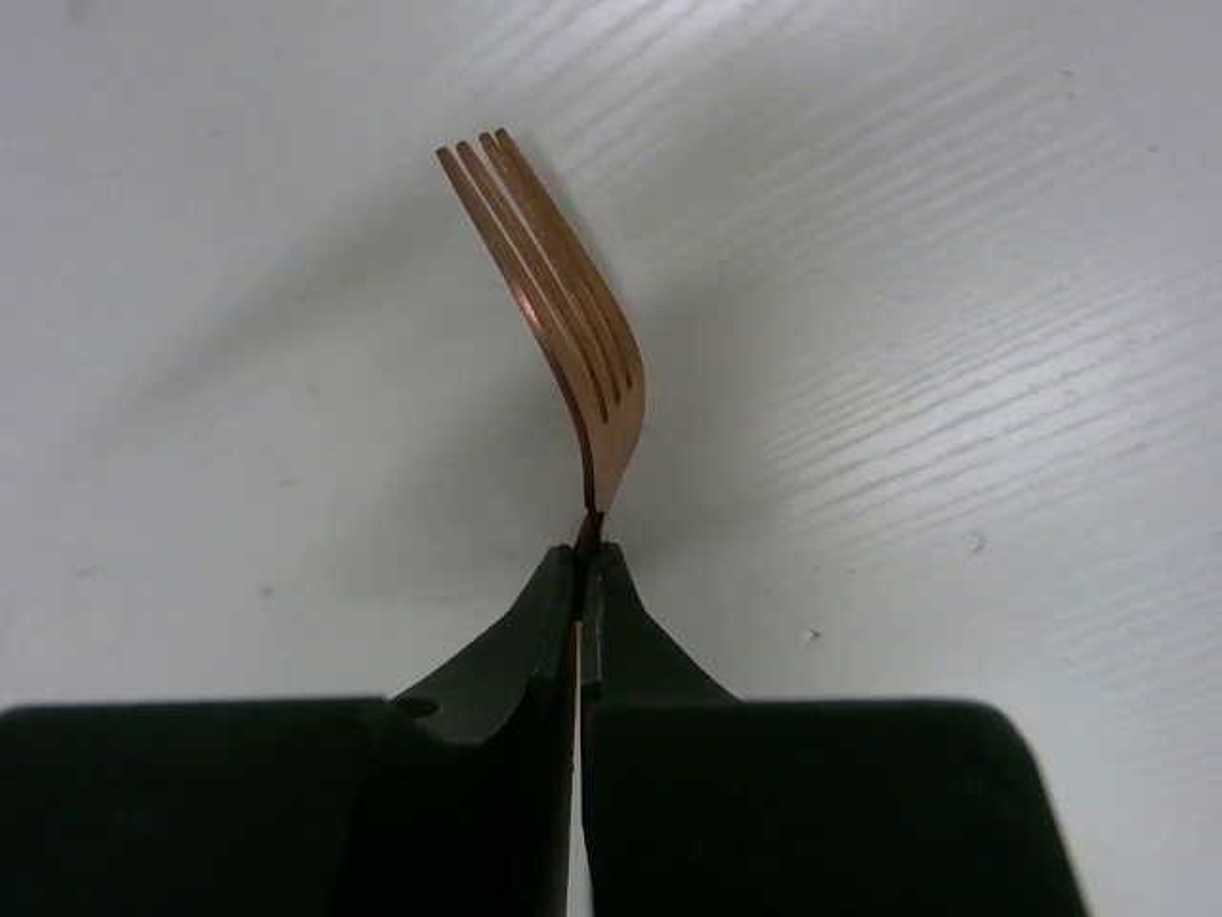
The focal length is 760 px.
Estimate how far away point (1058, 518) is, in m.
0.141
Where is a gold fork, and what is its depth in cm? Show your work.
Location: (569, 310)
Edges: (496, 131), (618, 483)
Apparent size = sqrt((618 - 496)^2 + (483 - 131)^2) = 373 px
Actual size ≈ 6.6 cm
Distance = focal length * actual size / apparent size = 760 * 6.6 / 373 = 13.4 cm
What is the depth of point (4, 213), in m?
0.144
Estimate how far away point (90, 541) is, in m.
0.178
